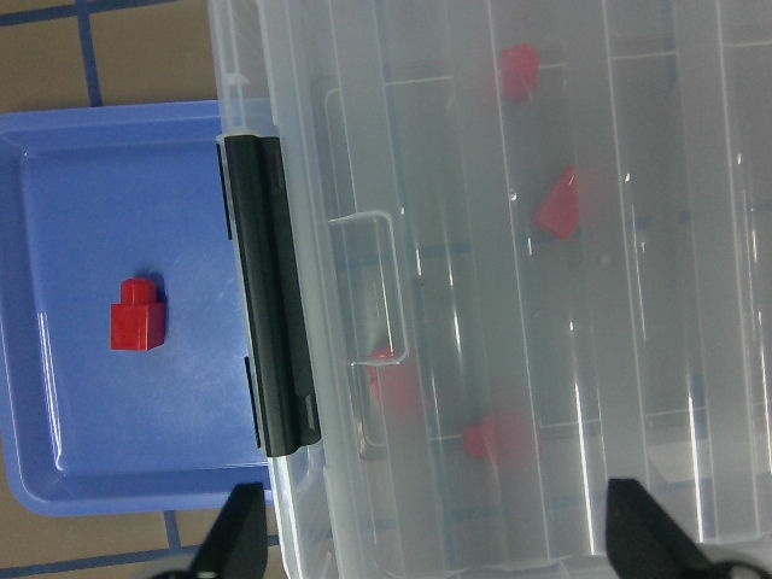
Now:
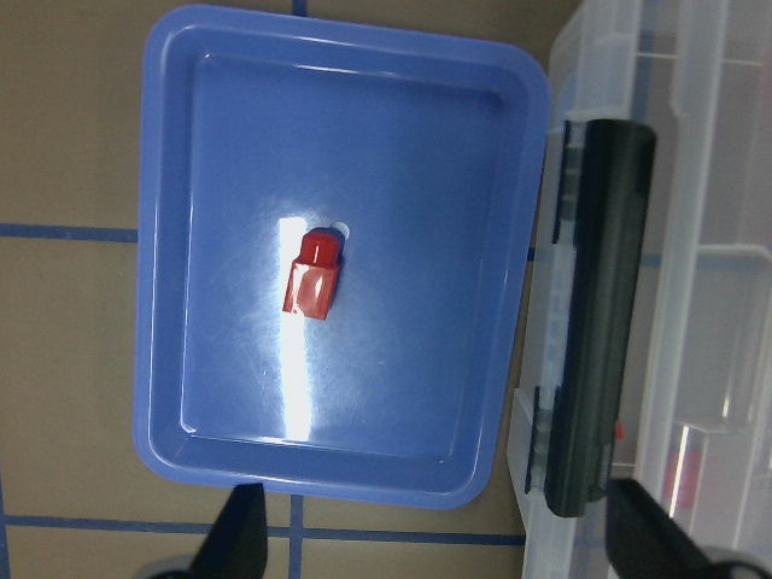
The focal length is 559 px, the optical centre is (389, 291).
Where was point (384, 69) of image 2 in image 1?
[165, 137]
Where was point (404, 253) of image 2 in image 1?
[217, 284]
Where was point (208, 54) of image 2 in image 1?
[26, 152]
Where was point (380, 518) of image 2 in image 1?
hidden
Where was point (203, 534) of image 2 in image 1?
[92, 568]
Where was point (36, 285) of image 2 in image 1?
out of view
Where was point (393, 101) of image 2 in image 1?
[181, 161]
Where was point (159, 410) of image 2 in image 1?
[28, 456]
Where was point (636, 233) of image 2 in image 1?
[280, 219]
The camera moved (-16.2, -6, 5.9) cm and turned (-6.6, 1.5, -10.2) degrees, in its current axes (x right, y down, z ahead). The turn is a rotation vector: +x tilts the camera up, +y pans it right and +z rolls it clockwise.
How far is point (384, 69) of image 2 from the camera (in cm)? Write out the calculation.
Same point in image 1: (165, 137)
Lens distortion: small
Without the rotation = (165, 137) rotated by (6.6, -1.5, 10.2) degrees = (176, 22)
Shift in x = 176 − 384 = -208 px
Pixels from centre = 176 − 389 = -213 px
Depth = (focal length × move right − pixels from centre × move ahead) / shift = (559 × (-16.2) − (-213) × 5.9) / (-208) = (-9055.8 − (-1256.7)) / (-208) = -7799.1 / (-208) = 37.5 cm
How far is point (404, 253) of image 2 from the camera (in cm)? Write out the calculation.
Same point in image 1: (217, 284)
Lens distortion: small
Without the rotation = (217, 284) rotated by (6.6, -1.5, 10.2) degrees = (209, 187)
Shift in x = 209 − 404 = -195 px
Pixels from centre = 209 − 389 = -180 px
Depth = (focal length × move right − pixels from centre × move ahead) / shift = (559 × (-16.2) − (-180) × 5.9) / (-195) = (-9055.8 − (-1062)) / (-195) = -7993.8 / (-195) = 41.0 cm
